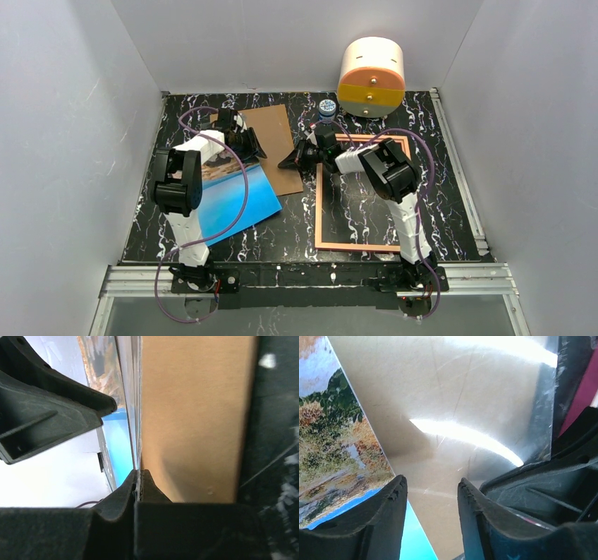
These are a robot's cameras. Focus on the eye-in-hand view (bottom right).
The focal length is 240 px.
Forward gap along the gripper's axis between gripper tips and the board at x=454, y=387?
4.9 centimetres
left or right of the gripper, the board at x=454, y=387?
right
